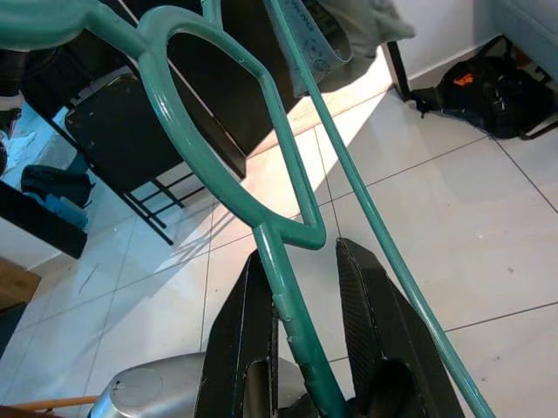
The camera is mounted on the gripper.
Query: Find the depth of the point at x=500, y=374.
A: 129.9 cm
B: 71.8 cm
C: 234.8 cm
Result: B
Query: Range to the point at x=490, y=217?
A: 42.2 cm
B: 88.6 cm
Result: B
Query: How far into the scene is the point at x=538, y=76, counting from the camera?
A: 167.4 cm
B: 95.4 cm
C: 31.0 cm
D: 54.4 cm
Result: B
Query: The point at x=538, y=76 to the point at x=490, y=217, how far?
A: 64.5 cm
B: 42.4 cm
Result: B
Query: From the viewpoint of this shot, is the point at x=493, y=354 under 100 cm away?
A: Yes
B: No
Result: A
